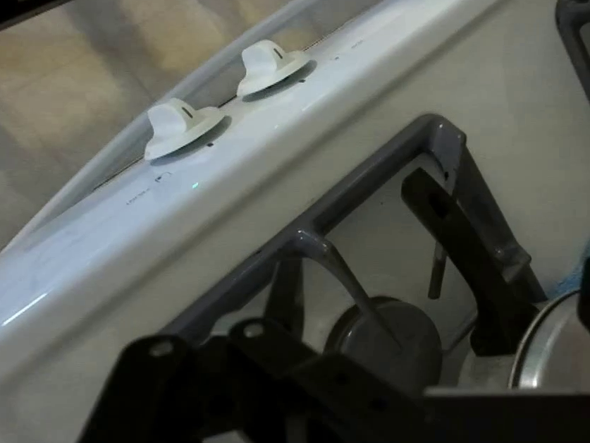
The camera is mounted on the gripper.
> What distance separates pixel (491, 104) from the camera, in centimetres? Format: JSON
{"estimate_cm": 35.6}
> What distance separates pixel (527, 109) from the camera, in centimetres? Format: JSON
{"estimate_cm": 37.1}
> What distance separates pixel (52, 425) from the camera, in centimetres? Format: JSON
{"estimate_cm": 24.5}
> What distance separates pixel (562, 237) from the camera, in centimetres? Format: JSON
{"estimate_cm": 38.8}
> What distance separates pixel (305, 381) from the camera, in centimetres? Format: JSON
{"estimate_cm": 9.1}
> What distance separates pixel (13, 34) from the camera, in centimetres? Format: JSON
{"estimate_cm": 107.8}
